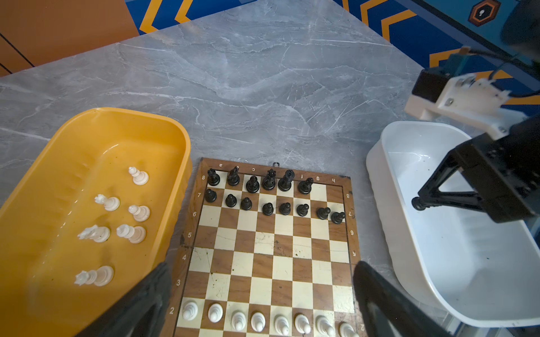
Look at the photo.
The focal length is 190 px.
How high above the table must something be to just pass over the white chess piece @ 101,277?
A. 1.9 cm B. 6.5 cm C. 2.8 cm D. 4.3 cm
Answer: D. 4.3 cm
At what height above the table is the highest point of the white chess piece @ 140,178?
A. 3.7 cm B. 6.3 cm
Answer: A. 3.7 cm
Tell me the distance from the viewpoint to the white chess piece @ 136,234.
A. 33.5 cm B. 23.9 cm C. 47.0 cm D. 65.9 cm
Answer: B. 23.9 cm
